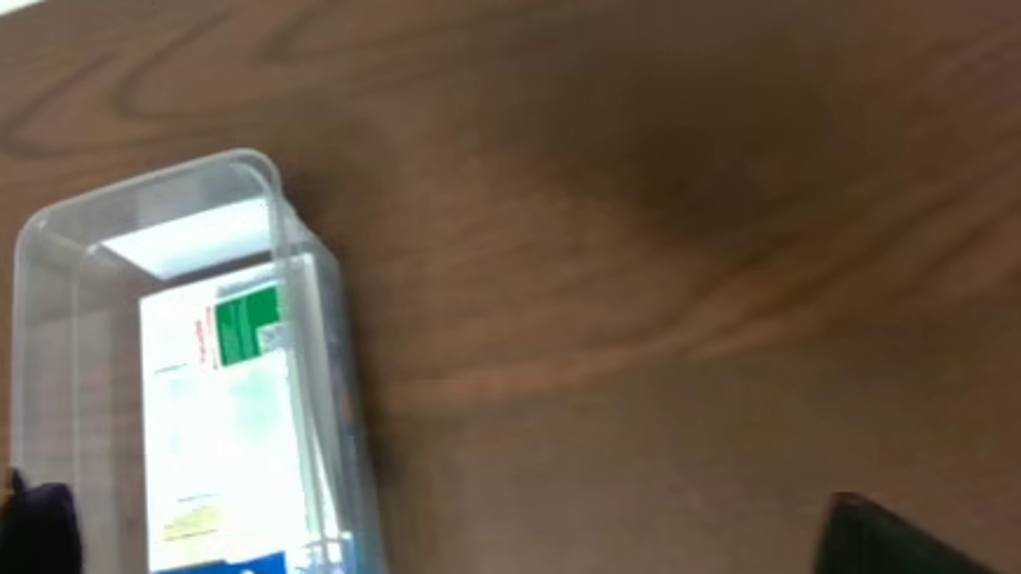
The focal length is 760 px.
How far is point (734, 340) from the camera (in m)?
0.356
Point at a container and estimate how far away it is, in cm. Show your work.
Position in the image: (211, 479)
Endpoints: (25, 472), (357, 417)
Size in pixels = sqrt((357 - 25)**2 + (472 - 417)**2) = 337 px
Real size ~ 14.3 cm
Depth = focal length * real size / size in pixels = 760 * 14.3 / 337 = 32.2 cm
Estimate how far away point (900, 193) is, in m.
0.358
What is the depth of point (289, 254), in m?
0.335
